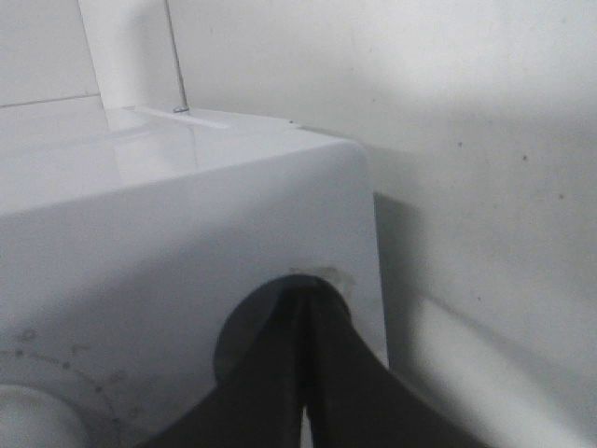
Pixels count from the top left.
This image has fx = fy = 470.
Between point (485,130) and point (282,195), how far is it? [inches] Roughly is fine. Around 2 inches
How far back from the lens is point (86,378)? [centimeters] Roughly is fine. Around 9 centimeters
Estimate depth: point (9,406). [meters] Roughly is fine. Around 0.08 meters
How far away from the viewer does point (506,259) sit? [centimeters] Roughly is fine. Around 10 centimeters
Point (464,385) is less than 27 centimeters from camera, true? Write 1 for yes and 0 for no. 1
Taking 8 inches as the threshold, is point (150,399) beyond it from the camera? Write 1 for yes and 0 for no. 0
